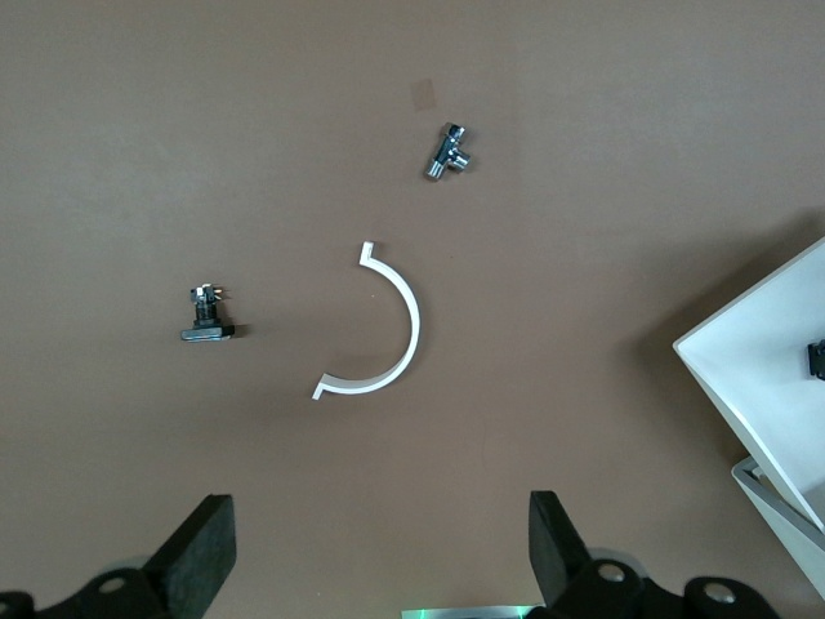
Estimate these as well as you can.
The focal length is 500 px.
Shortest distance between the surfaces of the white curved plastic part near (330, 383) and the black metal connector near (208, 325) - 112 millimetres
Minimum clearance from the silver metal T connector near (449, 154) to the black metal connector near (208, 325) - 273 millimetres
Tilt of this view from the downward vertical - 12°
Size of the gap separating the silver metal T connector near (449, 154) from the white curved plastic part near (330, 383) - 101 millimetres
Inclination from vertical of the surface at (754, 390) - 80°
